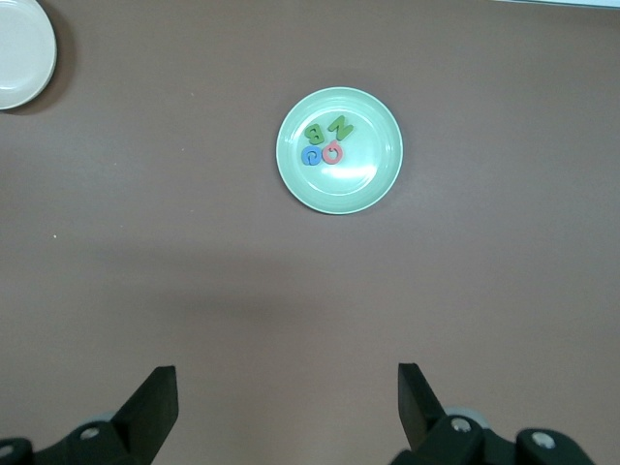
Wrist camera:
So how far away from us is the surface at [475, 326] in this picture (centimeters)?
61.4 centimeters
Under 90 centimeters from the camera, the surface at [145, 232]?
Yep
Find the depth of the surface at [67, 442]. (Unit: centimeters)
10.0 centimeters
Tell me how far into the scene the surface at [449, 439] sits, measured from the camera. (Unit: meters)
0.097 meters
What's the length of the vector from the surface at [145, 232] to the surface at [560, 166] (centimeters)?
68.7 centimeters
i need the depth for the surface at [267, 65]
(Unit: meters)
0.606 meters
